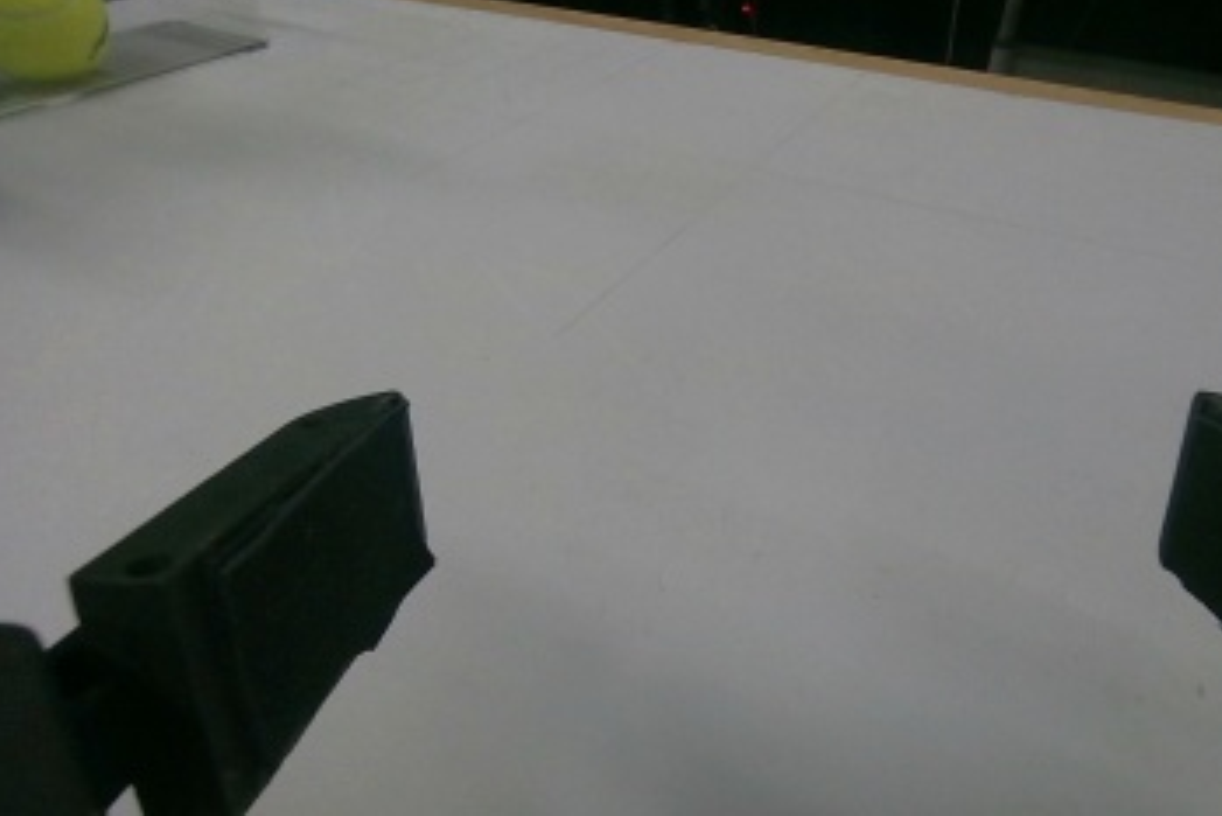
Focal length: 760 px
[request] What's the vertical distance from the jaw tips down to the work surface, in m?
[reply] 0.057
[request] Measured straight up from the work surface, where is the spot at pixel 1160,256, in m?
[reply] 0.000
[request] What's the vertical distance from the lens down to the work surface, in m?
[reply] 0.135
